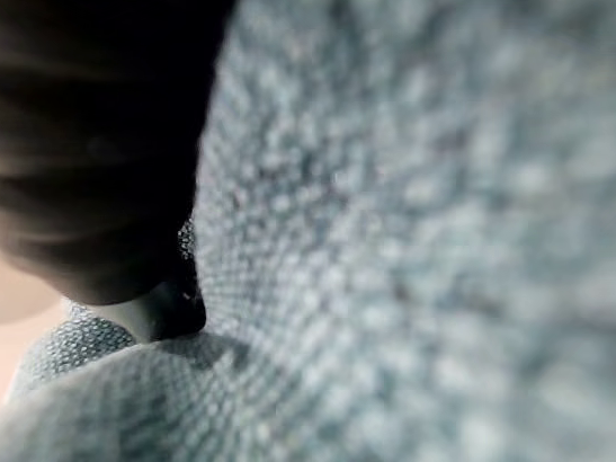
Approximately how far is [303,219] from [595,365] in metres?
0.027

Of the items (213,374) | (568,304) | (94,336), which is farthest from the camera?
(94,336)

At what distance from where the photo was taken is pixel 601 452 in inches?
0.71

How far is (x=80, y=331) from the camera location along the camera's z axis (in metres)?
0.077

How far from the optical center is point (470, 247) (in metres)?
0.028

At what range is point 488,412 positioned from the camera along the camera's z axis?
0.022 metres

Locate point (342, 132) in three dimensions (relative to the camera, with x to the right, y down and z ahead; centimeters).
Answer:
(0.4, -1.0, 3.5)

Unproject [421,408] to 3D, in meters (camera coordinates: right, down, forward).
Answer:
(0.009, 0.015, 0.028)

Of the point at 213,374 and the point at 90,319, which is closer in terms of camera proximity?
the point at 213,374

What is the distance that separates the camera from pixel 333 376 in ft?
0.109

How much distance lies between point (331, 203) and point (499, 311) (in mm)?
19

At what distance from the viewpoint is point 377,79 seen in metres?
0.031

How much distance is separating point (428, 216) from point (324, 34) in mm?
20

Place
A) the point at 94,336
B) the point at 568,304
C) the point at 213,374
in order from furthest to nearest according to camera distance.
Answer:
the point at 94,336 > the point at 213,374 > the point at 568,304

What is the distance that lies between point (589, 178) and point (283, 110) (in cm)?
2.8

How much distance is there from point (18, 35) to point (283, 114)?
0.025 metres

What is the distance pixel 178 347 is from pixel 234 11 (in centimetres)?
4.7

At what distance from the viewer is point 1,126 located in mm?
33

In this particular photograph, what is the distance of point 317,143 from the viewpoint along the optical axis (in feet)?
0.120

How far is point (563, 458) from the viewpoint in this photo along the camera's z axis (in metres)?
0.019

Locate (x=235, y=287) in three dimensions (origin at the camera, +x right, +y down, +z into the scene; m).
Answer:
(-0.010, 0.008, 0.048)

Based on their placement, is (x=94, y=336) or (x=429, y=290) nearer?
(x=429, y=290)
